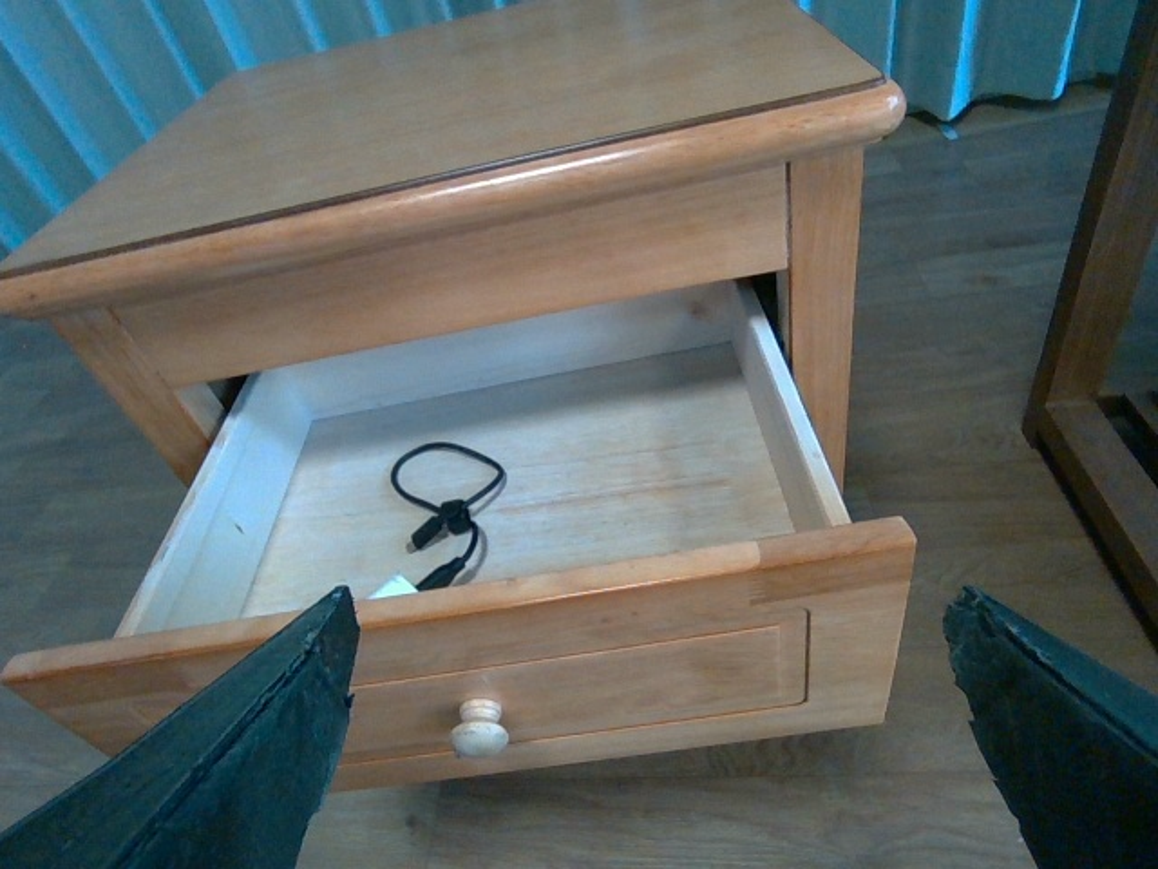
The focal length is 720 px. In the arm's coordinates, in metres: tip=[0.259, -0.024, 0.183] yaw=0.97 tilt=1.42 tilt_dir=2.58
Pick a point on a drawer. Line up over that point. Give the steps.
Drawer: at (724, 650)
Where the gripper would land: below the image
Offset right in the image ≈ 0.012 m
Offset up in the image ≈ 0.116 m
Image right, in the arm's axes = (cos(yaw), sin(yaw)) = (cos(0.97), sin(0.97)) = (0.565, 0.825)
Image up, in the arm's axes = (-sin(yaw), cos(yaw)) = (-0.825, 0.565)
Move = offset right × image right + offset up × image up = 0.012 × (0.565, 0.825) + 0.116 × (-0.825, 0.565) = (-0.089, 0.075) m
New position = tip + move = (0.259, -0.024) + (-0.089, 0.075) = (0.170, 0.051) m
Distance to move = √((-0.089)² + 0.075²) = 0.116 m
Lined up to begin with (within 0.02 m)? 0.116 ≥ 0.02, so no
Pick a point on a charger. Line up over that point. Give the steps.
Charger: at (444, 507)
Where the gripper would land: below the image
Offset right in the image ≈ -0.144 m
Offset up in the image ≈ 0.260 m
Image right, in the arm's axes = (cos(yaw), sin(yaw)) = (cos(0.97), sin(0.97)) = (0.565, 0.825)
Image up, in the arm's axes = (-sin(yaw), cos(yaw)) = (-0.825, 0.565)
Move = offset right × image right + offset up × image up = -0.144 × (0.565, 0.825) + 0.260 × (-0.825, 0.565) = (-0.296, 0.028) m
New position = tip + move = (0.259, -0.024) + (-0.296, 0.028) = (-0.037, 0.004) m
Distance to move = √((-0.296)² + 0.028²) = 0.297 m
Lined up to begin with (within 0.02 m)? 0.297 ≥ 0.02, so no
